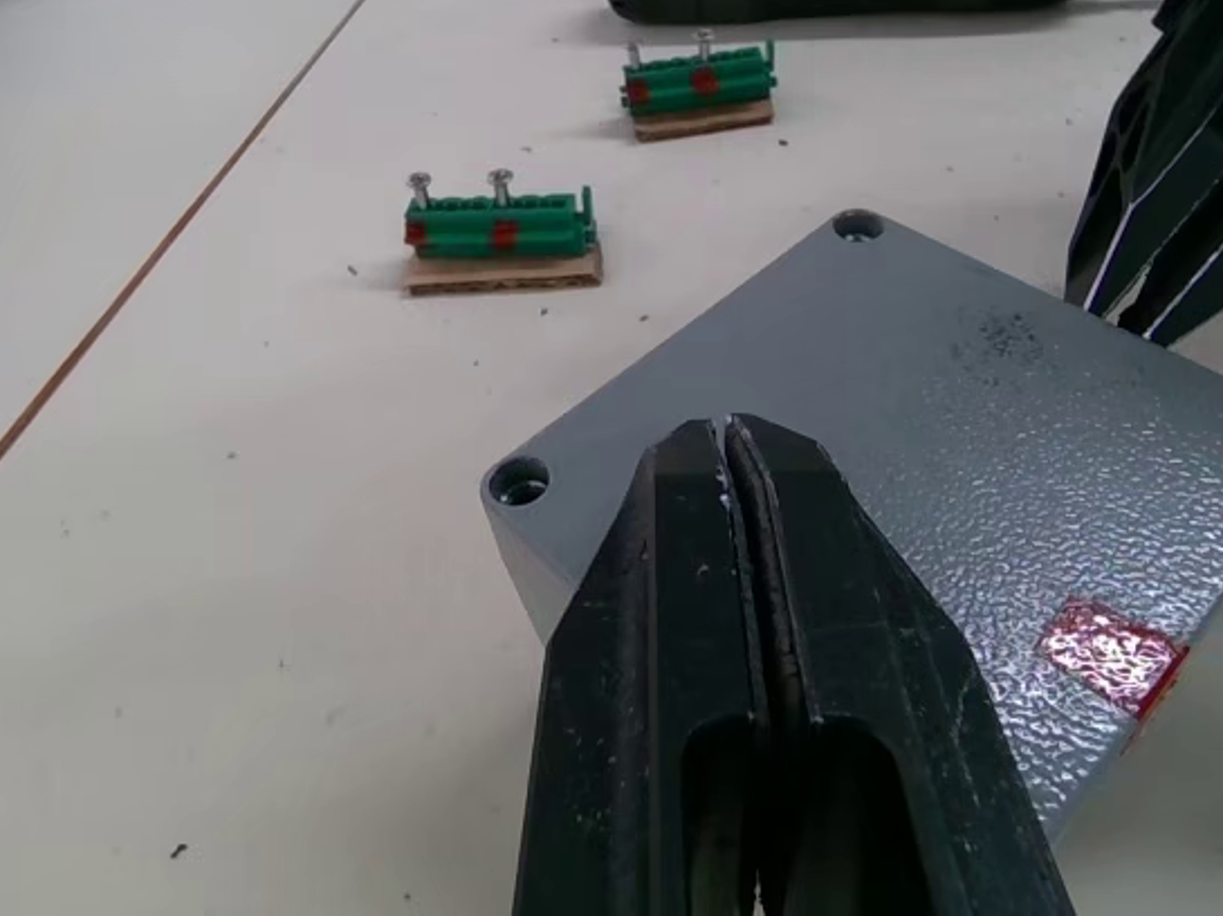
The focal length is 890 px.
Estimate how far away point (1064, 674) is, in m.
0.091
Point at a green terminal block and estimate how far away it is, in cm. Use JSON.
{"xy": [503, 225], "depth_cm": 22.4}
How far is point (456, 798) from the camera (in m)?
0.140
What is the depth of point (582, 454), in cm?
11.9
